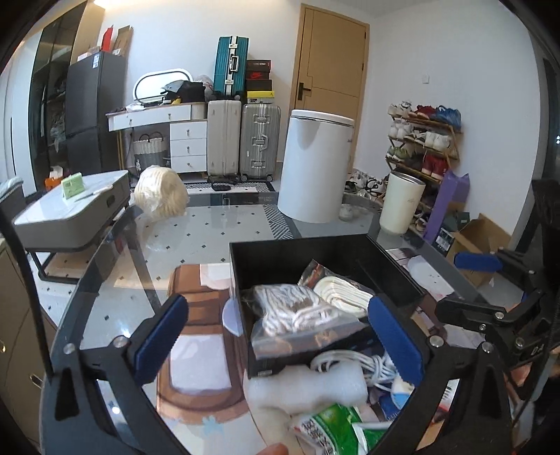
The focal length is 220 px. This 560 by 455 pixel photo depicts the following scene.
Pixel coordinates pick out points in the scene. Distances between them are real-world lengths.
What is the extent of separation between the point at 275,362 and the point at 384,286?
15.6 cm

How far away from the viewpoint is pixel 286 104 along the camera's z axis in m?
2.080

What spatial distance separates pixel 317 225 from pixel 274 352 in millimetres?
332

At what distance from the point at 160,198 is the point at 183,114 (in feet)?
5.350

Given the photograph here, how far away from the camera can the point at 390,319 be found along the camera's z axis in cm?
8.2

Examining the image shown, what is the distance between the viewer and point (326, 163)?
1.263ft

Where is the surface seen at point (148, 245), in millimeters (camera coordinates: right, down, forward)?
(-221, 21, 316)

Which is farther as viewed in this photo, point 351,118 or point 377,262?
point 351,118

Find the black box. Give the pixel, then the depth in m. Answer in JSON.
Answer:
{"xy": [315, 252], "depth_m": 0.246}

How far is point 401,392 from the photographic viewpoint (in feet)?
0.365

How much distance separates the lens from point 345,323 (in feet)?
0.462

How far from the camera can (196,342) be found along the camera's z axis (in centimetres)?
18.5

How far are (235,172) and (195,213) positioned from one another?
160.6cm

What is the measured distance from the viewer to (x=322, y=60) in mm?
1837

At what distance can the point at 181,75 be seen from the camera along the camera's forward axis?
156.9 centimetres

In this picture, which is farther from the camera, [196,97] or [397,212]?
[196,97]

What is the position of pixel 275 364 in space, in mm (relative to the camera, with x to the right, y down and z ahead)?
(-2, 101, 144)

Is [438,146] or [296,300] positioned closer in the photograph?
[296,300]

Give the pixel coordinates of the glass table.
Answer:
(217, 224)
